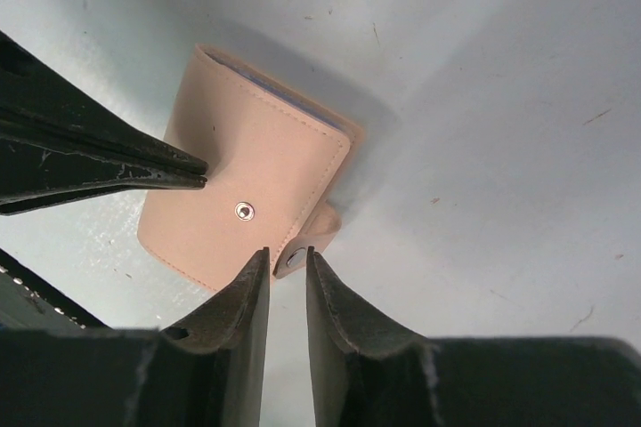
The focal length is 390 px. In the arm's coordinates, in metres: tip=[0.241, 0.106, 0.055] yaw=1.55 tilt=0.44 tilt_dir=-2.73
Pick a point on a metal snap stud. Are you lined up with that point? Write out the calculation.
Metal snap stud: pixel (244, 209)
Going straight down, the gripper lands at: (295, 231)
Gap right in the picture ≈ -0.023 m
Gap up in the picture ≈ 0.008 m
Picture right, in the arm's axes = (cos(yaw), sin(yaw)) = (cos(1.55), sin(1.55)) = (0.021, 1.000)
Picture up, in the arm's axes = (-sin(yaw), cos(yaw)) = (-1.000, 0.021)
Move = gap right * picture right + gap up * picture up = -0.023 * (0.021, 1.000) + 0.008 * (-1.000, 0.021) = (-0.008, -0.023) m
Target = tip + move = (0.241, 0.106) + (-0.008, -0.023) = (0.233, 0.083) m
Length of the move = sqrt((-0.008)^2 + (-0.023)^2) = 0.024 m
Lined up (within 0.02 m)? 0.024 >= 0.02, so no
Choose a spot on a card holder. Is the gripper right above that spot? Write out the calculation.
Card holder: pixel (275, 144)
Going straight down, the gripper lands at: (295, 231)
Gap right in the picture ≈ -0.009 m
Gap up in the picture ≈ 0.038 m
Picture right, in the arm's axes = (cos(yaw), sin(yaw)) = (cos(1.55), sin(1.55)) = (0.021, 1.000)
Picture up, in the arm's axes = (-sin(yaw), cos(yaw)) = (-1.000, 0.021)
Move = gap right * picture right + gap up * picture up = -0.009 * (0.021, 1.000) + 0.038 * (-1.000, 0.021) = (-0.038, -0.008) m
Target = tip + move = (0.241, 0.106) + (-0.038, -0.008) = (0.203, 0.098) m
Length of the move = sqrt((-0.038)^2 + (-0.008)^2) = 0.039 m
Lined up (within 0.02 m)? 0.039 >= 0.02, so no
